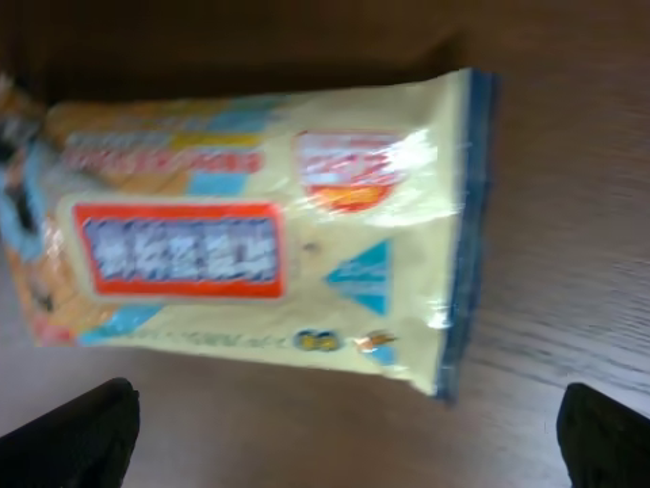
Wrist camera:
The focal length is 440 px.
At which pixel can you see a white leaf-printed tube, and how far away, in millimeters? I can't tell, because I don't see any white leaf-printed tube.
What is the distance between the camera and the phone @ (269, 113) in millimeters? There isn't a phone in this view.
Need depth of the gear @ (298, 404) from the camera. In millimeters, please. There isn't a gear in this view.
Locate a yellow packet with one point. (257, 244)
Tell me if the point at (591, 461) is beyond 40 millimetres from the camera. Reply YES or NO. YES
